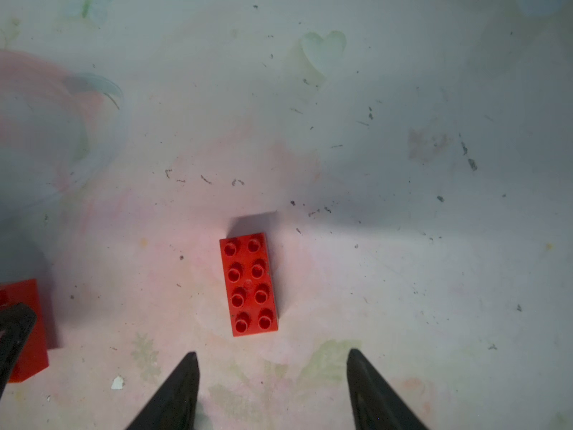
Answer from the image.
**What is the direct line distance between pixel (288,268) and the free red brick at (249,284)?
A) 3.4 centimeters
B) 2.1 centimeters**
A

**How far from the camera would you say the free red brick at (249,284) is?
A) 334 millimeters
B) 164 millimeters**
B

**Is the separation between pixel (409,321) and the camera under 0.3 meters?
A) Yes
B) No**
A

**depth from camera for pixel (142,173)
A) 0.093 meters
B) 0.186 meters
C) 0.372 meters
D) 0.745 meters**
B

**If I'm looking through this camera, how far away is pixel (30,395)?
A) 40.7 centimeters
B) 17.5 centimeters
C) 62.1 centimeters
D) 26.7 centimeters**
B

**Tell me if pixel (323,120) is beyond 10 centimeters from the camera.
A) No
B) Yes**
B

